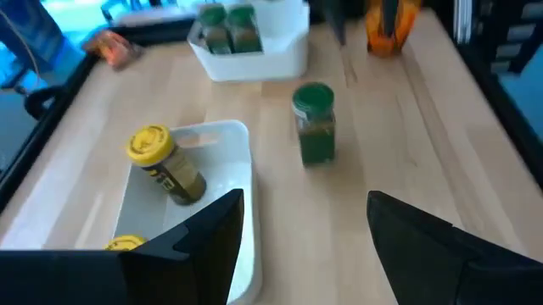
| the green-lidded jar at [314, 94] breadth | 41 mm |
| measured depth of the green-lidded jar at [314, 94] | 294 mm |
